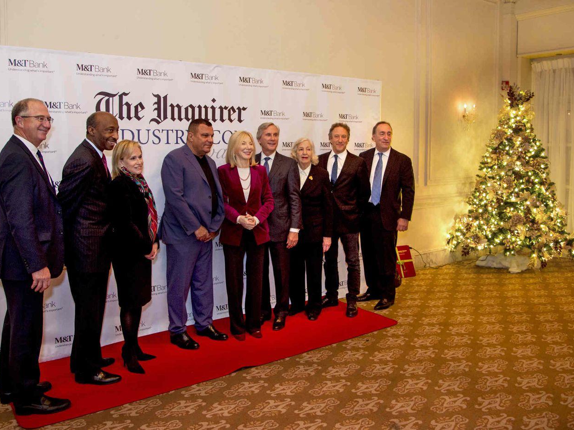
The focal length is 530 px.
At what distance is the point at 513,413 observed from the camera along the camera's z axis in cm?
316

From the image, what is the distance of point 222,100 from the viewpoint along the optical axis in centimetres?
468

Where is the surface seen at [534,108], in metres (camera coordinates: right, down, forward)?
(3.76, -1.63, 8.15)

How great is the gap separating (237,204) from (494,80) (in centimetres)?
559

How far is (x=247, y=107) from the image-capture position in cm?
485

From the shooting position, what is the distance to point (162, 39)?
4.72 metres

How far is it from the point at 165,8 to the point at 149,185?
65.7 inches

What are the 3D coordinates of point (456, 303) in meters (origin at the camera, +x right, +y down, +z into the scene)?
(1.74, 0.91, 5.50)

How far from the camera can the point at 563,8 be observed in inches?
300

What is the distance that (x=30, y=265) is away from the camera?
9.36 feet

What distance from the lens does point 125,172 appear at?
11.7 feet

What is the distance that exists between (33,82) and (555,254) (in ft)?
20.7

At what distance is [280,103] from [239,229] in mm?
1491

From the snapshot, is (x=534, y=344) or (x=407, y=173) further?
(x=407, y=173)

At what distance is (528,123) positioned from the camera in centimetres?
704

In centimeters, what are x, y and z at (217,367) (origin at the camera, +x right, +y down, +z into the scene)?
(-50, 108, 375)

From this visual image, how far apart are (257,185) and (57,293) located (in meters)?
1.74

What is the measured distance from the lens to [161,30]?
15.4ft

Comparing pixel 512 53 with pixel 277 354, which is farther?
pixel 512 53

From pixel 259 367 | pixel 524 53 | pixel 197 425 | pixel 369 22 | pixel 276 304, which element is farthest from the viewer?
pixel 524 53

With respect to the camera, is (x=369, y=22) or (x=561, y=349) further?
(x=369, y=22)

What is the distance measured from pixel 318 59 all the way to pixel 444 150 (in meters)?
2.55

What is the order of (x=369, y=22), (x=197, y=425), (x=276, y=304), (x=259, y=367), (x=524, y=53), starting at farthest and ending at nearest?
(x=524, y=53), (x=369, y=22), (x=276, y=304), (x=259, y=367), (x=197, y=425)
